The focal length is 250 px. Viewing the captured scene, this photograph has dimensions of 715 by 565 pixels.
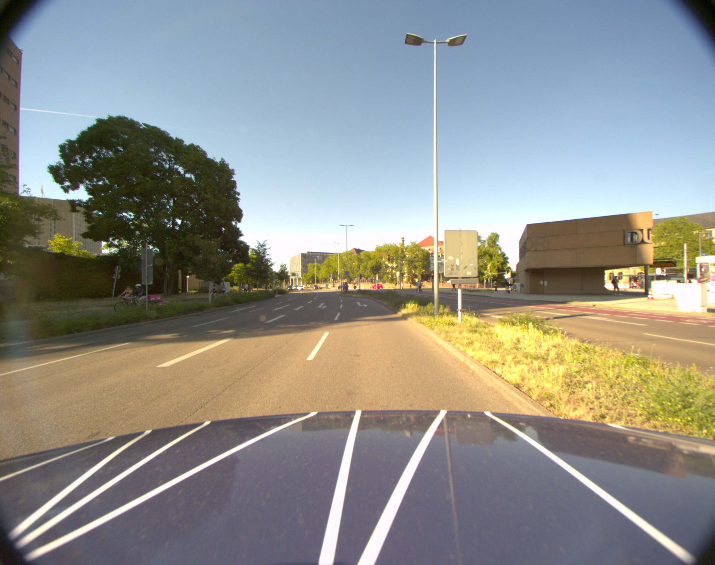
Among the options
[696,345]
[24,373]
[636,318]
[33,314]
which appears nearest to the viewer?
[24,373]

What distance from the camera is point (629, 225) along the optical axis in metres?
22.8

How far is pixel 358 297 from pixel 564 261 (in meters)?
21.3

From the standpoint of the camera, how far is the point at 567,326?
9.42 meters

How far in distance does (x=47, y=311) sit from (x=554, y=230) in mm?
40716

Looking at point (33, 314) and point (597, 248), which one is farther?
point (597, 248)

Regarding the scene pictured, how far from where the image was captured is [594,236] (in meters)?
23.9

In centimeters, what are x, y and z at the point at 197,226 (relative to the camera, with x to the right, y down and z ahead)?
(-1670, -603, 2590)

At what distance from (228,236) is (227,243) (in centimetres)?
328

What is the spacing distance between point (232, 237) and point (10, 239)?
22.3 m

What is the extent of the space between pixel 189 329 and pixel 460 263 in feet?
37.2

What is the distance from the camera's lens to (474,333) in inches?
296

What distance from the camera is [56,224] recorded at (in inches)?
351

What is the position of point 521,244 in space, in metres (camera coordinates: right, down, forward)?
(22.47, -5.57, 34.62)

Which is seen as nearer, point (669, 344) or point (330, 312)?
point (669, 344)

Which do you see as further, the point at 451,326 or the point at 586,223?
the point at 586,223

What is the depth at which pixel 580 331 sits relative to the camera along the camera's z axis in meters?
8.46

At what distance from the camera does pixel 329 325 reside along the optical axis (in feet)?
34.2

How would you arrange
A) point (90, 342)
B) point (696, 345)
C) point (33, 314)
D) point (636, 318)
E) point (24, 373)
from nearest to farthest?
1. point (24, 373)
2. point (696, 345)
3. point (90, 342)
4. point (636, 318)
5. point (33, 314)

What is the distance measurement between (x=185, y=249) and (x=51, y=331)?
17677mm

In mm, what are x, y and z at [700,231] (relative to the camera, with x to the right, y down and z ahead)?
(94662, -14767, 69603)

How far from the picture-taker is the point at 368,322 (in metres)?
10.8

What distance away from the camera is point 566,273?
27745 millimetres
